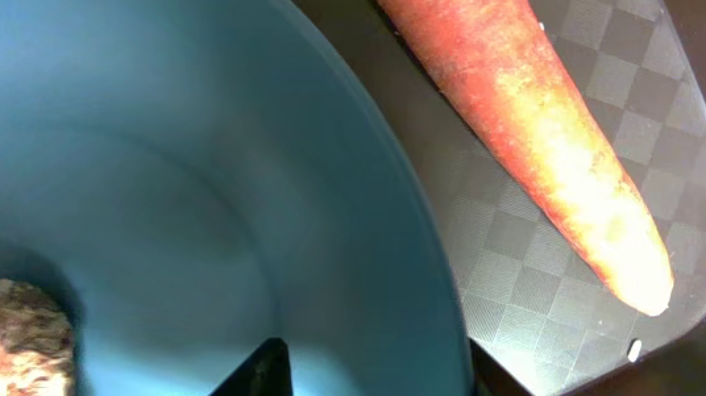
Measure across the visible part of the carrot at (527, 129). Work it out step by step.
True size ~ 2.3 cm
Edge pixels: (493, 154), (578, 92)
Apparent size = sqrt((578 - 493)**2 + (154 - 92)**2) = 105 px
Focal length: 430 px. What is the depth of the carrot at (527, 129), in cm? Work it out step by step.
Depth = focal length * true size / apparent size = 430 * 2.3 / 105 = 9.4 cm
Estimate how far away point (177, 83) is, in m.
0.087
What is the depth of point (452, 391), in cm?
7.8
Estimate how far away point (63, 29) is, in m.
0.084
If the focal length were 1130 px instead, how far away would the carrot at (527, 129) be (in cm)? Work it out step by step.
Depth = focal length * true size / apparent size = 1130 * 2.3 / 105 = 24.8 cm
